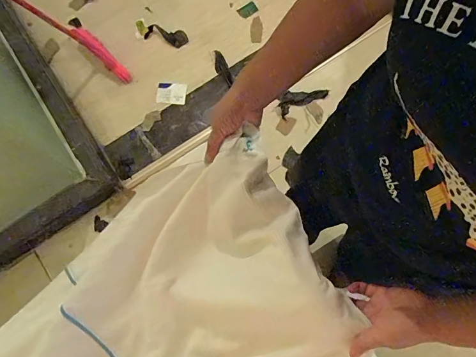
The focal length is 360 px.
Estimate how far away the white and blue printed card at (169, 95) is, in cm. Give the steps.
Edge pixels: (156, 93), (186, 93)
True size ~ 12.7 cm
Size in pixels = 186 - 156 = 30 px
Distance from the camera = focal length * true size / size in pixels = 360 * 12.7 / 30 = 152.4 cm
